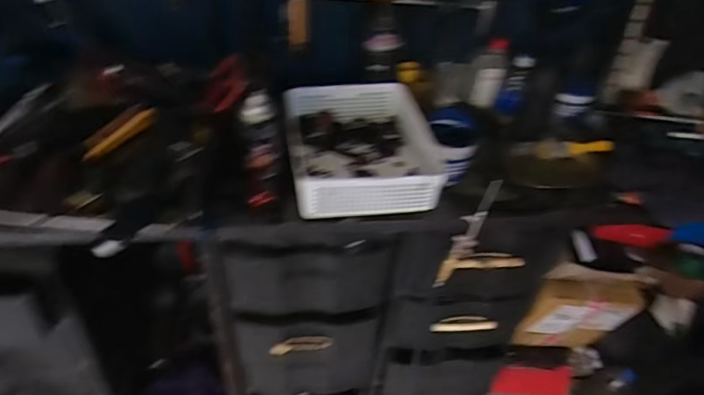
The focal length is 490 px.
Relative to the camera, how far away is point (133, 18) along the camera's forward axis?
939 mm

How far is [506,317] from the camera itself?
113.4cm

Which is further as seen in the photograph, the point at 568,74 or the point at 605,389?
the point at 605,389

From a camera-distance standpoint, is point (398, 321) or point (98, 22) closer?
point (98, 22)

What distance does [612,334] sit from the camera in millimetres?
1361

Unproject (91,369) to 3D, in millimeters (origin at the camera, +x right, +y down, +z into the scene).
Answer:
(-582, 386, 1091)

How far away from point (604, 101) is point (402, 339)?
2.372 feet

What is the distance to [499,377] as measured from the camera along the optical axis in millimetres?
1458

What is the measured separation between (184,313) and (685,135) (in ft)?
4.73

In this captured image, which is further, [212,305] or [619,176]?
[619,176]

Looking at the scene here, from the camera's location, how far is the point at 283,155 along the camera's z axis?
2.934ft

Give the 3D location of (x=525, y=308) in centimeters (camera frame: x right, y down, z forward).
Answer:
(41.4, 26.6, 116.5)

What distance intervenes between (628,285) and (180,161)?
111.9 cm

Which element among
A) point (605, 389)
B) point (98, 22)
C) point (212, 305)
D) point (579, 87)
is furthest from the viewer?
point (605, 389)

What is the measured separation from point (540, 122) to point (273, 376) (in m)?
0.91

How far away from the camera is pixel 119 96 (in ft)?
2.93

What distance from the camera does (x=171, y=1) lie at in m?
0.96

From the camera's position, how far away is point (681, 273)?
4.332ft

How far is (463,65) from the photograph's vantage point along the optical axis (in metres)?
1.11

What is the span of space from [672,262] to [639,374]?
31.5cm

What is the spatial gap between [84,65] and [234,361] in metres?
0.72

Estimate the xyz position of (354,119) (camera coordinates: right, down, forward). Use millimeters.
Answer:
(6, -164, 1028)

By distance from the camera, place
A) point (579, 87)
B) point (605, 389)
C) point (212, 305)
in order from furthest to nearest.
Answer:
point (605, 389) > point (579, 87) > point (212, 305)
